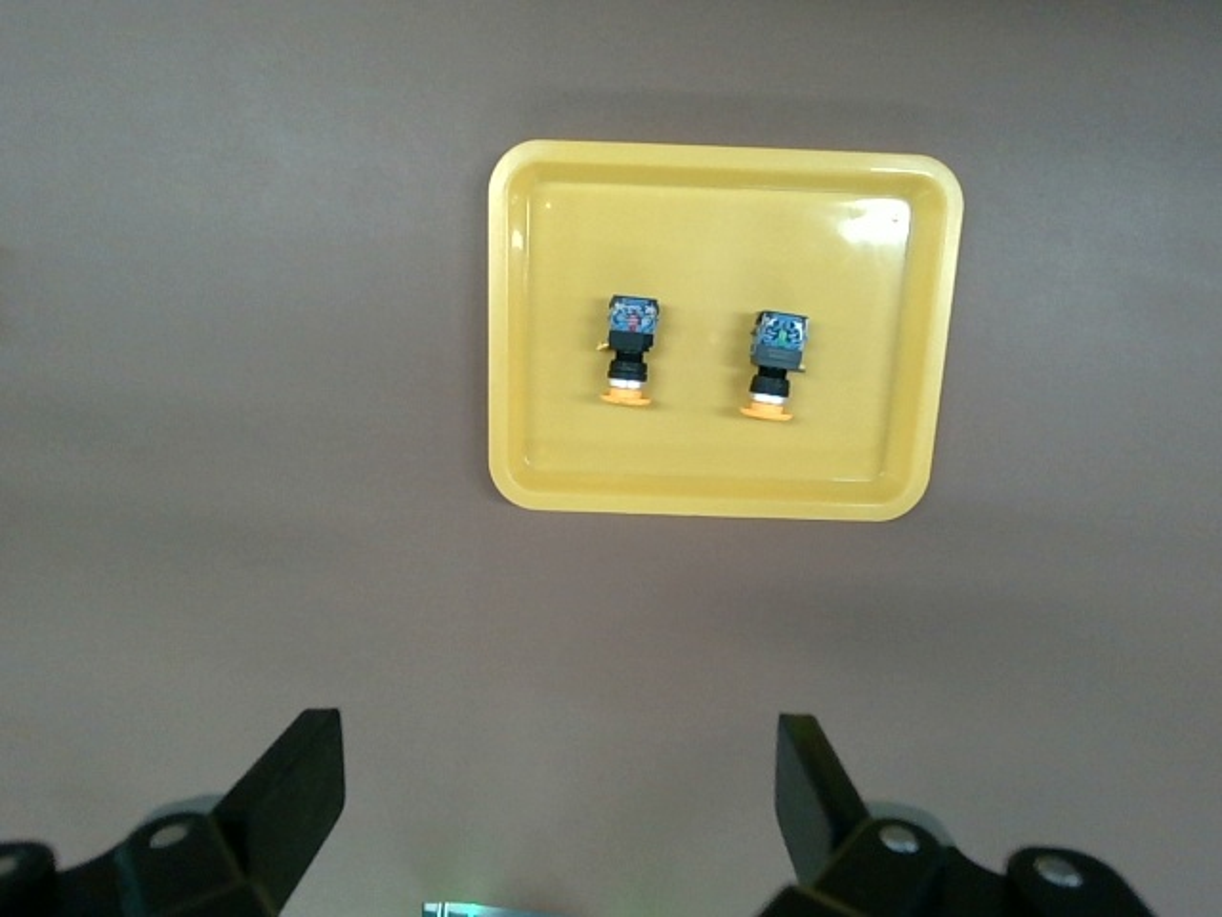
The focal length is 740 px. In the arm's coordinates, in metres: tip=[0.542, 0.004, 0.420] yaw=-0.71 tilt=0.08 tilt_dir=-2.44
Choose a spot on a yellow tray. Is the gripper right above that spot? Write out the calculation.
Yellow tray: at (707, 478)
Where the gripper would land: (603, 435)
Error right in the picture ≈ 0.082 m
Error up in the picture ≈ -0.036 m
Picture right, in the arm's axes = (cos(yaw), sin(yaw)) = (cos(-0.71), sin(-0.71)) = (0.758, -0.652)
Picture up, in the arm's axes = (-sin(yaw), cos(yaw)) = (0.652, 0.758)
Move = error right * picture right + error up * picture up = 0.082 * (0.758, -0.652) + (-0.036) * (0.652, 0.758) = (0.039, -0.081) m
Target = tip + move = (0.542, 0.004) + (0.039, -0.081) = (0.581, -0.077) m
Distance to move = sqrt(0.039^2 + (-0.081)^2) = 0.090 m
Lined up (within 0.02 m)? 0.090 >= 0.02, so no
